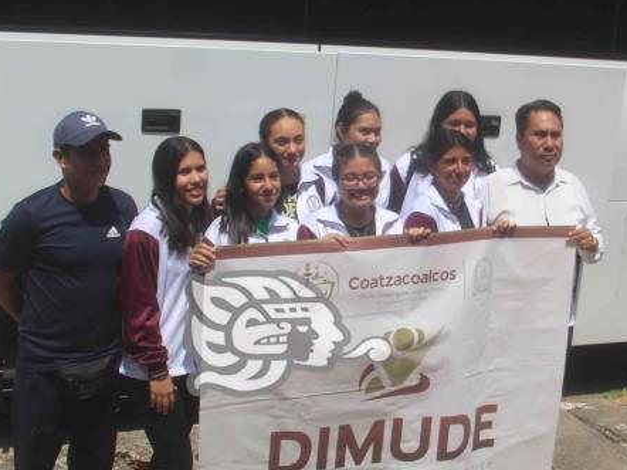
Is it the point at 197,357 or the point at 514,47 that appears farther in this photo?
the point at 514,47

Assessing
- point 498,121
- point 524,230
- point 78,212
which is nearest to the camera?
point 78,212

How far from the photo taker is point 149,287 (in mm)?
3773

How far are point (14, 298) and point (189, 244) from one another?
0.64m

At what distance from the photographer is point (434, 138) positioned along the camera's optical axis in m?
4.47

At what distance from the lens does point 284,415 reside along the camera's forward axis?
4159 millimetres

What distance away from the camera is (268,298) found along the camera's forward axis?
13.2ft

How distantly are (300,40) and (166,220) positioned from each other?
1784mm

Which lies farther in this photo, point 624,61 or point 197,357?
point 624,61

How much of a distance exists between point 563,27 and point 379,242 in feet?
7.58

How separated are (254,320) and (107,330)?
532mm

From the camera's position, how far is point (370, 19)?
5.42 m

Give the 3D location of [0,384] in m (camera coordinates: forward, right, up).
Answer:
(5.19, -1.46, -0.70)

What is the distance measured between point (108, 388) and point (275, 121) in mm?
1353

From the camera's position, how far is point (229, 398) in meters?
4.05

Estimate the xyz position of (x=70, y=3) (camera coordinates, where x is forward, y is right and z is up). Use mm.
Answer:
(4937, -1075, 1024)

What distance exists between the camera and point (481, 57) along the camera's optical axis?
5620 mm

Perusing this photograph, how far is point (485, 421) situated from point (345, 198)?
1147mm

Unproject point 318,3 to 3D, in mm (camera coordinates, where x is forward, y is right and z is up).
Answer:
(5323, 26, 1124)

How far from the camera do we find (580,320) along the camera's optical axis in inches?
243

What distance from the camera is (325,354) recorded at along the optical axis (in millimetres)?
4151

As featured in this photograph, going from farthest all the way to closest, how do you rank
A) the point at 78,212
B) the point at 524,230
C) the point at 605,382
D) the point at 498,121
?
the point at 605,382, the point at 498,121, the point at 524,230, the point at 78,212

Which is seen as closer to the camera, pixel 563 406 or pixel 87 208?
pixel 87 208
